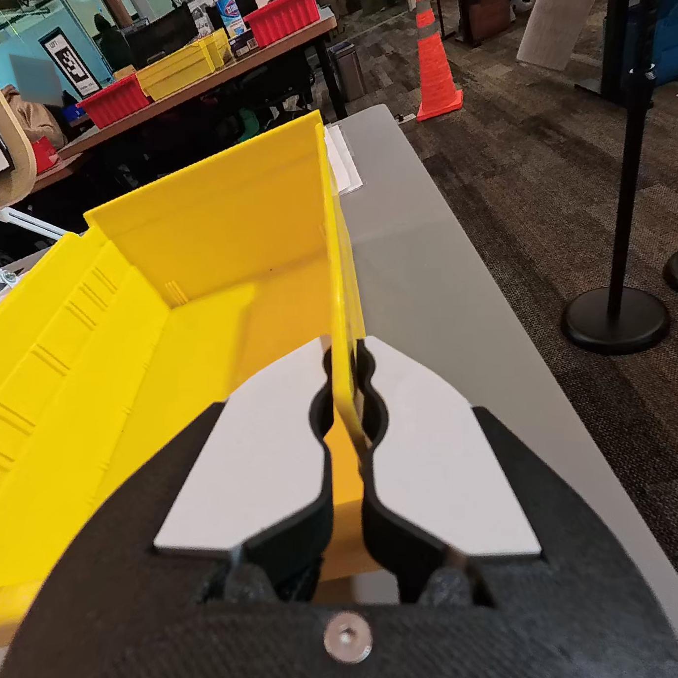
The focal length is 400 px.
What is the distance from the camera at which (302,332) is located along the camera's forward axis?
0.935 feet

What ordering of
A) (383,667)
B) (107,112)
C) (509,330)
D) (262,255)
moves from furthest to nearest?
(107,112)
(262,255)
(509,330)
(383,667)

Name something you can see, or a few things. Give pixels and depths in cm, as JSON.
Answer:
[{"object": "orange cone", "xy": [433, 59], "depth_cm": 256.7}]

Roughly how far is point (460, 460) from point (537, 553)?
0.022m

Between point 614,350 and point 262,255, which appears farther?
point 614,350

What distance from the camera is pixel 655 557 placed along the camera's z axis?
0.127 meters

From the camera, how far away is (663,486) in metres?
0.749

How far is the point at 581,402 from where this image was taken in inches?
36.83

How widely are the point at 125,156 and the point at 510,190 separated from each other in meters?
1.742

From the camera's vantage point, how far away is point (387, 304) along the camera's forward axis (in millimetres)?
281

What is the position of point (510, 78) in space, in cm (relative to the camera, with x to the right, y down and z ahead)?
(116.1, -173.0, 273.0)

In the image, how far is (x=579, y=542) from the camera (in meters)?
0.063

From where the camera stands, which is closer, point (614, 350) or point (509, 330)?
point (509, 330)

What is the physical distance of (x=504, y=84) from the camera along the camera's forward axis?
105.72 inches

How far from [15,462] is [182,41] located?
298.8 cm

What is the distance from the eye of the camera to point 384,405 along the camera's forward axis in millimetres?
96

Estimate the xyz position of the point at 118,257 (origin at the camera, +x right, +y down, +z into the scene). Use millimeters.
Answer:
(-185, -67, 348)

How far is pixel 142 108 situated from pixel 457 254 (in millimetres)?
1842
